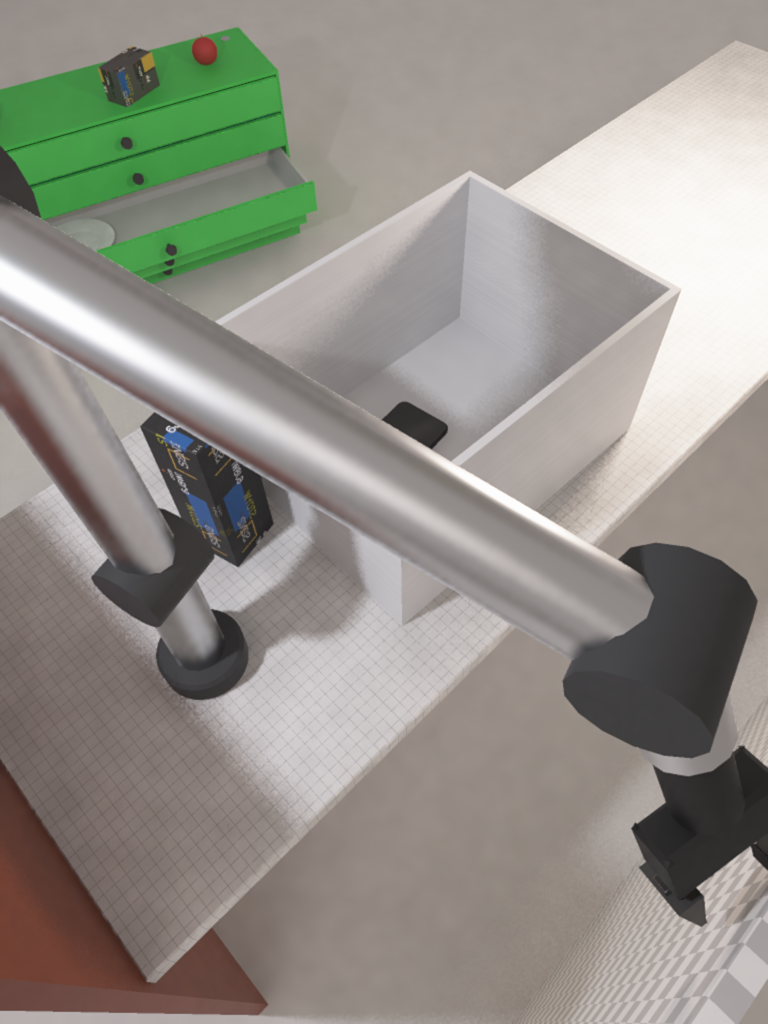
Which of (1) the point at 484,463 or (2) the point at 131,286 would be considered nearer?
(2) the point at 131,286

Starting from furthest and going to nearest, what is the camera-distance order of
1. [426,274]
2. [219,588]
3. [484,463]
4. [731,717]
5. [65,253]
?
[426,274] > [219,588] > [484,463] > [731,717] > [65,253]

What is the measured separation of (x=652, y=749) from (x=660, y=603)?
0.075 meters

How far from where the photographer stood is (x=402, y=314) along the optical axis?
3.189ft

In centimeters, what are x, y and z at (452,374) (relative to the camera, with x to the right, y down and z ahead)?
(9.2, -18.5, 101.2)

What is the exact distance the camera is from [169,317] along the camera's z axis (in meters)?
0.343

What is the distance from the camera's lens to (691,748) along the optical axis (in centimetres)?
33.6

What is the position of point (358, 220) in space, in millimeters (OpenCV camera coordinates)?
(-77, -876, 2259)

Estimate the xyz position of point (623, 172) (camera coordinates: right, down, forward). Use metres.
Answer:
(0.403, -0.572, 1.267)

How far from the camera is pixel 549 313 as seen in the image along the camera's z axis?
93.1 centimetres

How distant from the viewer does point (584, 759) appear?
1.355 m

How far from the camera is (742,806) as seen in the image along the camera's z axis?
0.423m

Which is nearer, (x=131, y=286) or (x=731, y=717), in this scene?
(x=131, y=286)

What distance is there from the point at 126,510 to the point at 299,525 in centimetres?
35.5

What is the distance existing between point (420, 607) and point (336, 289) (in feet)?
1.212

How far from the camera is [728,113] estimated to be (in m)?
1.360

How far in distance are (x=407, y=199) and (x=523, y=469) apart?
70.52 inches

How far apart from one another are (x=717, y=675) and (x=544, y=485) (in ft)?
1.782

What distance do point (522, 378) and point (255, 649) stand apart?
0.501 metres

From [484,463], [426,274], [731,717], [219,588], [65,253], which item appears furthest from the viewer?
[426,274]

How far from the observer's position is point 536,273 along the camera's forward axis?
2.976ft

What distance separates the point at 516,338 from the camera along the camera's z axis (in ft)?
3.305

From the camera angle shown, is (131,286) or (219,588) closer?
(131,286)
